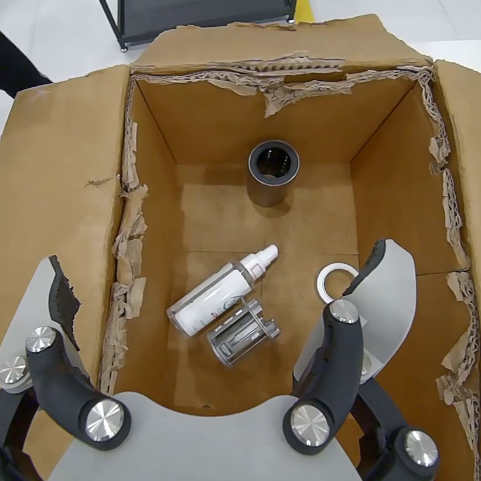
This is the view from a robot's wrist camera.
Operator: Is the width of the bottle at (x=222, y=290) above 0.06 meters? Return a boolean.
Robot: False
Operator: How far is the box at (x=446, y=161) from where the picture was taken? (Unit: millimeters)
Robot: 183 millimeters.
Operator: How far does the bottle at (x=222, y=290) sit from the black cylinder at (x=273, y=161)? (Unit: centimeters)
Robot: About 14.6 centimeters, straight-line.
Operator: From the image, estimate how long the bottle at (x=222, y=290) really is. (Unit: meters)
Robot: Looks like 0.136 meters.
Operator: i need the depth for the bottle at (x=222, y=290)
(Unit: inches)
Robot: It's roughly 11.6 inches from the lens.
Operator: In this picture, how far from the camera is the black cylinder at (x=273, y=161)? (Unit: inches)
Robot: 11.7 inches, roughly.
